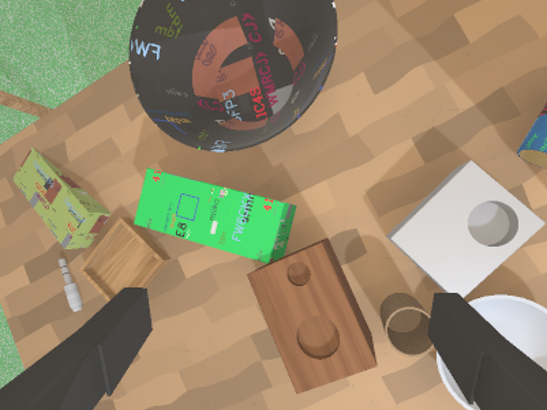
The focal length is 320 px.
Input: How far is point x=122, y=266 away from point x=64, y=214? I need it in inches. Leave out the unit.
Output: 3.0
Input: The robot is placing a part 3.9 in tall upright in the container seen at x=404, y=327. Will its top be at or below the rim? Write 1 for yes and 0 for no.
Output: 0
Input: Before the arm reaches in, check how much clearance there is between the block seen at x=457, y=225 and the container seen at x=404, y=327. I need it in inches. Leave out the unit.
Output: 0.8
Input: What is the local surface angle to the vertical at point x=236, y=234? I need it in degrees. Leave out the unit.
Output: 90
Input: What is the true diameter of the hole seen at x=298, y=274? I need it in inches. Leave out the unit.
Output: 0.7
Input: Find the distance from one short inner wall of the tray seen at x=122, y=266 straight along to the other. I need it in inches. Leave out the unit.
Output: 2.6
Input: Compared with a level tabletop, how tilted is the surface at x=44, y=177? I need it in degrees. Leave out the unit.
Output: 13
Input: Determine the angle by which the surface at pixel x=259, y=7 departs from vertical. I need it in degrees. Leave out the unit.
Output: 32
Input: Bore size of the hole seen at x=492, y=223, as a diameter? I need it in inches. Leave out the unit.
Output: 1.4
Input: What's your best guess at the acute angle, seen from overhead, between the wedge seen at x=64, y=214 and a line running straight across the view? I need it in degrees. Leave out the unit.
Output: 36
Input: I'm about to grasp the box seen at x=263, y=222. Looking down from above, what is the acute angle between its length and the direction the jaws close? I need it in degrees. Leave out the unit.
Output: 14
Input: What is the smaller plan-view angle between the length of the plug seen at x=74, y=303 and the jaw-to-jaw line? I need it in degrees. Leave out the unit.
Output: 67
